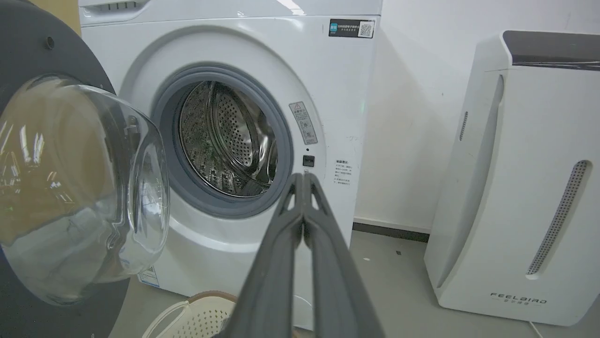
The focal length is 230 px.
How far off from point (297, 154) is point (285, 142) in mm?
34

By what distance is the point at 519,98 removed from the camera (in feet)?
1.464

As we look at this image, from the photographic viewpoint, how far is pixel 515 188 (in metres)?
0.493

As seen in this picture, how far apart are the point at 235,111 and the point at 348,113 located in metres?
0.597

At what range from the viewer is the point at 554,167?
1.516 feet

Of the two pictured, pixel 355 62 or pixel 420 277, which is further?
pixel 420 277

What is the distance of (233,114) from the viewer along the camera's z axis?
87.7cm

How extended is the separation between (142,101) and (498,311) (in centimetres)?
106.8

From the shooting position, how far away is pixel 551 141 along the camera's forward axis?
0.450 m

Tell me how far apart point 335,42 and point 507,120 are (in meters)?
0.399

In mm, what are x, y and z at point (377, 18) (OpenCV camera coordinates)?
(114, -218, 334)

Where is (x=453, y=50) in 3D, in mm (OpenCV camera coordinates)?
(499, -377, 736)

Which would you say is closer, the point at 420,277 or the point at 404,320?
the point at 404,320

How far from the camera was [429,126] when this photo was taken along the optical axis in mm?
824

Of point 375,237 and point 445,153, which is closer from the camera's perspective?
point 445,153

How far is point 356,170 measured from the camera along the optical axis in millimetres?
412

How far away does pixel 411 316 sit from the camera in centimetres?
65.6

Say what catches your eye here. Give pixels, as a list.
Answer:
- door (29, 60)
